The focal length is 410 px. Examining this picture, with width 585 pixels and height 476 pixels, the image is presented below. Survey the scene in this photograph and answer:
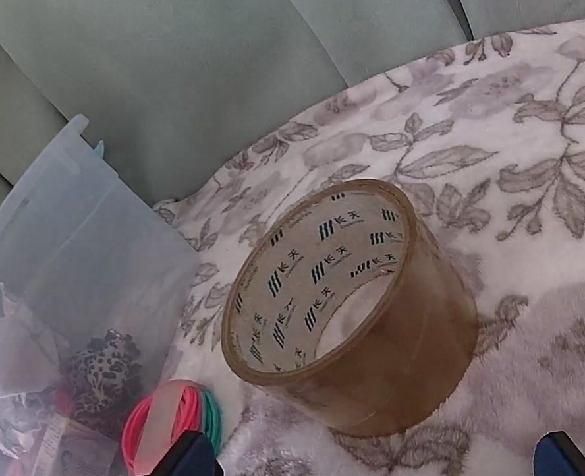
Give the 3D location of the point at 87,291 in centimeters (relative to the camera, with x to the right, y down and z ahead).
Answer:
(-14.3, 3.0, 25.2)

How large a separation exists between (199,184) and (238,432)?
0.347m

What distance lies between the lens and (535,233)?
5.68 inches

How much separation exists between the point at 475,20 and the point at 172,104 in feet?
0.924

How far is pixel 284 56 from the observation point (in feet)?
1.099

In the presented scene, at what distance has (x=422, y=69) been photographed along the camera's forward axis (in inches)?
11.79

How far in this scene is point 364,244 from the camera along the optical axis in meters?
0.177

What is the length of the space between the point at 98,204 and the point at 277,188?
0.471 feet

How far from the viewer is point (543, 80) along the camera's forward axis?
0.208m

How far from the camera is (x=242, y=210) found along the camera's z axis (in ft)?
1.158

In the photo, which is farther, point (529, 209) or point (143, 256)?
point (143, 256)

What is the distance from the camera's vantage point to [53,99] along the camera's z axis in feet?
1.205

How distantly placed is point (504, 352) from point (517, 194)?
8.0 cm

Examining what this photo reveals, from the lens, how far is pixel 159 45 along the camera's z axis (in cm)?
32.3

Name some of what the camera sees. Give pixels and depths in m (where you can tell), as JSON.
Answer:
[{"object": "bands", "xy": [169, 426]}, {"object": "bin", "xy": [54, 248], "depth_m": 0.236}]

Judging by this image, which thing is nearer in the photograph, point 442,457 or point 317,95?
point 442,457

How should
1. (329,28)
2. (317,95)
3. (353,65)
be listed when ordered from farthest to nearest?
(317,95) → (353,65) → (329,28)

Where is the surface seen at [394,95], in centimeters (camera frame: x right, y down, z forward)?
(7.7, -11.8, 30.8)
